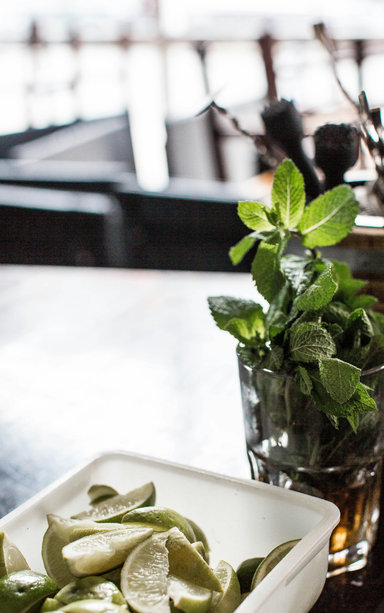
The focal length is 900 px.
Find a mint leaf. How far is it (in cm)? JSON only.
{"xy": [288, 194], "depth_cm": 55.1}
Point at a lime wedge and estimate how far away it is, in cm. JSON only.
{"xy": [103, 551], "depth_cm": 46.8}
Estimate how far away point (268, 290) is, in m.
0.551
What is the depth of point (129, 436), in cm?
73.1
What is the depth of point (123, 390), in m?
0.815
